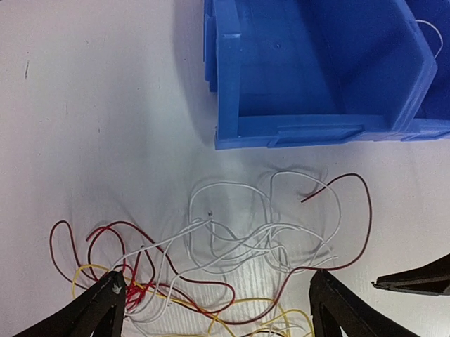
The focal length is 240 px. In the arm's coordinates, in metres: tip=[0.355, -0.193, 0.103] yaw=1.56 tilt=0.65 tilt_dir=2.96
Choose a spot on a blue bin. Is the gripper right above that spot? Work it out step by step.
Blue bin: at (304, 71)
Spot straight below the gripper: (202, 251)
Gap right in the picture ≈ 0.098 m
Gap up in the picture ≈ 0.170 m
Picture right, in the arm's axes = (cos(yaw), sin(yaw)) = (cos(1.56), sin(1.56)) = (0.011, 1.000)
Picture up, in the arm's axes = (-sin(yaw), cos(yaw)) = (-1.000, 0.011)
Move = gap right × picture right + gap up × picture up = 0.098 × (0.011, 1.000) + 0.170 × (-1.000, 0.011) = (-0.169, 0.100) m
New position = tip + move = (0.355, -0.193) + (-0.169, 0.100) = (0.186, -0.093) m
Length of the move = √((-0.169)² + 0.100²) = 0.196 m
Lined up (within 0.02 m)? 0.196 ≥ 0.02, so no
